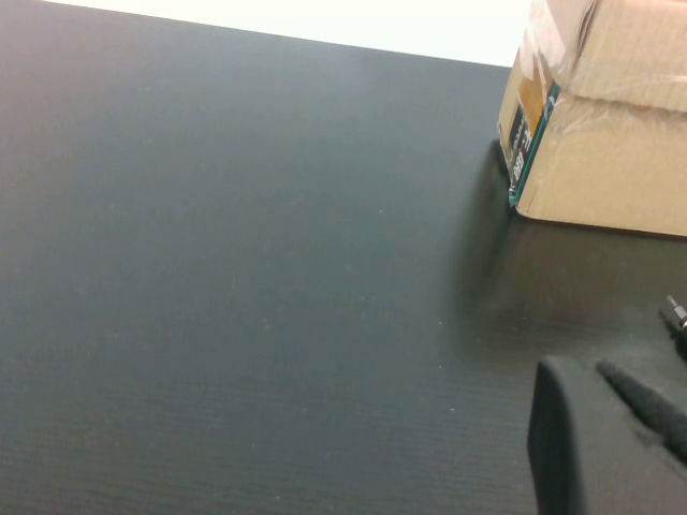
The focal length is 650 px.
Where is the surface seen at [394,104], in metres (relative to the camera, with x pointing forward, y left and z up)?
(0.476, -0.040, 0.122)

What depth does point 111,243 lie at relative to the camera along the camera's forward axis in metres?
0.324

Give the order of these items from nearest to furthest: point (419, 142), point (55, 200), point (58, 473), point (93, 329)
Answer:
point (58, 473) → point (93, 329) → point (55, 200) → point (419, 142)

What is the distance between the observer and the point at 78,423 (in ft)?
0.808

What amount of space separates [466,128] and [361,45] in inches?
5.79

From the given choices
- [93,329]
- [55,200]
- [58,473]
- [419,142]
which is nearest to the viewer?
[58,473]

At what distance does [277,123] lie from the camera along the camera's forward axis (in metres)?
0.433

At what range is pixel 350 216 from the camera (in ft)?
1.199

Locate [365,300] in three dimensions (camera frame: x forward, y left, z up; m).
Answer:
(0.316, -0.013, -0.014)

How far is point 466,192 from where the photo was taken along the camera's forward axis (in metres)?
0.399

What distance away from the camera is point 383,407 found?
0.883 ft

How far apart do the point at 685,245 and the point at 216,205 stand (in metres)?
0.274

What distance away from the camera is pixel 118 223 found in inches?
13.23

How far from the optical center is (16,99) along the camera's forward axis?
41.5cm

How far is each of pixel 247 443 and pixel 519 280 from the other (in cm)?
17.1

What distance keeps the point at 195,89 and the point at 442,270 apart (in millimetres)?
230

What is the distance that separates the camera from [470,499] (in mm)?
243

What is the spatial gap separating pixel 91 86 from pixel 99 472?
0.972 feet

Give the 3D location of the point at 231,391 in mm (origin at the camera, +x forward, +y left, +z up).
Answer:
(265, 44, -49)

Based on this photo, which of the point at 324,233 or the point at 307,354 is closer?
the point at 307,354

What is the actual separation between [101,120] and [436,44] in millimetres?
288

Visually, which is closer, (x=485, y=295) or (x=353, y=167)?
(x=485, y=295)

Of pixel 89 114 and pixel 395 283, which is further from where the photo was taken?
pixel 89 114
